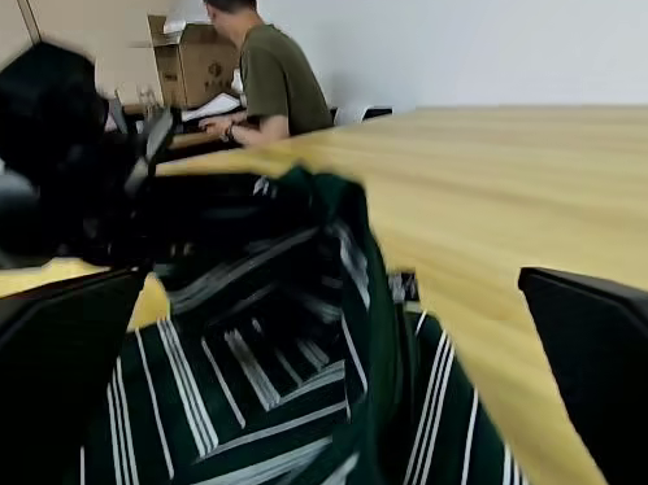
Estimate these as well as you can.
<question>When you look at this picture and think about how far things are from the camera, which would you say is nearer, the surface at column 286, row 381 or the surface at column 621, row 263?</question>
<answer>surface at column 286, row 381</answer>
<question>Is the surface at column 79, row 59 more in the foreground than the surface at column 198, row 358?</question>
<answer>Yep.</answer>
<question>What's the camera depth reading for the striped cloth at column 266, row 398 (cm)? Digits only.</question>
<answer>20.8</answer>
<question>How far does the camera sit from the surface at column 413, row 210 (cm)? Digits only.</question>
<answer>41.7</answer>
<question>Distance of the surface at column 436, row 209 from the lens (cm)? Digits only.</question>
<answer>41.0</answer>
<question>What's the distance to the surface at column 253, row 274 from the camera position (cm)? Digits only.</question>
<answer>21.8</answer>
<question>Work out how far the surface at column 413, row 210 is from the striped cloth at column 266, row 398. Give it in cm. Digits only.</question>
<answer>27.0</answer>
